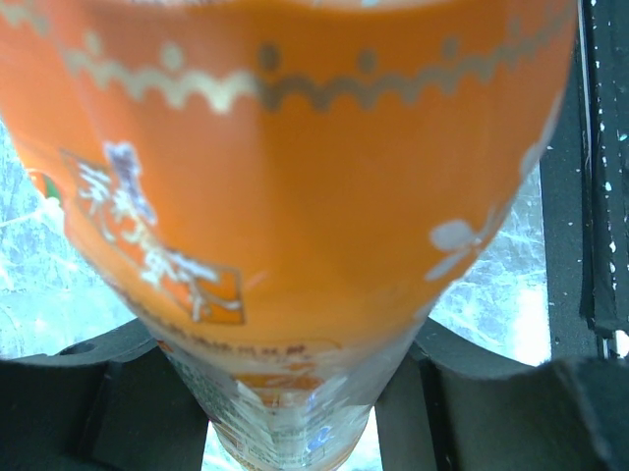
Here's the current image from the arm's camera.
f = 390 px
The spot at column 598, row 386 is 248 millimetres above the table.
